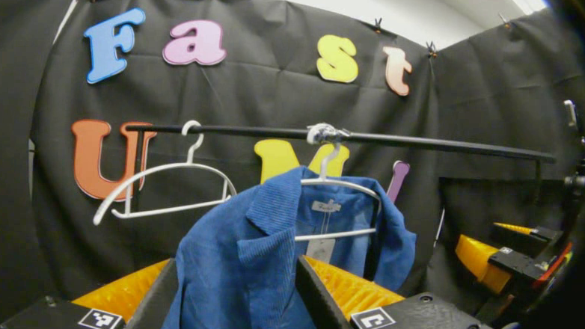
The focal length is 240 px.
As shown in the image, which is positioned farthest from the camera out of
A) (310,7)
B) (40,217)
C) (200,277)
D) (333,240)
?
(310,7)

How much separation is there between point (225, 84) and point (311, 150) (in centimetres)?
37.0

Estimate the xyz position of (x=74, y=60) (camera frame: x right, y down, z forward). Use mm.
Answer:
(-703, -406, 472)

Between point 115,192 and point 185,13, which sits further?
point 185,13

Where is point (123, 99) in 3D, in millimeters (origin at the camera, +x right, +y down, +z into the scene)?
(-502, -231, 567)

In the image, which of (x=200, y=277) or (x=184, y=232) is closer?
(x=200, y=277)

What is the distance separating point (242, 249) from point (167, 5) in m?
0.92

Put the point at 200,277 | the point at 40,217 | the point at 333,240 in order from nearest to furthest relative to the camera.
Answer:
the point at 200,277
the point at 333,240
the point at 40,217

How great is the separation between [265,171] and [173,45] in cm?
55.9

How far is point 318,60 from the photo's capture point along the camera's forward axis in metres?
0.79

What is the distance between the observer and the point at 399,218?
34.6 cm

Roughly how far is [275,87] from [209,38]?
0.29m

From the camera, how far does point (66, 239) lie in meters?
0.50

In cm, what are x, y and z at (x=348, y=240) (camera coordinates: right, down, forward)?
(9.6, 13.8, 36.5)

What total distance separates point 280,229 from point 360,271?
19.5 cm

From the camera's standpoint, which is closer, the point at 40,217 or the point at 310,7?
the point at 40,217

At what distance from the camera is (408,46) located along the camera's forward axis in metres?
0.90

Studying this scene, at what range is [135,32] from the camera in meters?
0.56

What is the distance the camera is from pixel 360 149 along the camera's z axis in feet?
2.83

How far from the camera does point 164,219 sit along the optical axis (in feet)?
2.05

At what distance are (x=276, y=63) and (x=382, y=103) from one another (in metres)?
0.44

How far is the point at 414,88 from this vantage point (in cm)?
88.9

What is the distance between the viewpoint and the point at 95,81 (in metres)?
0.52
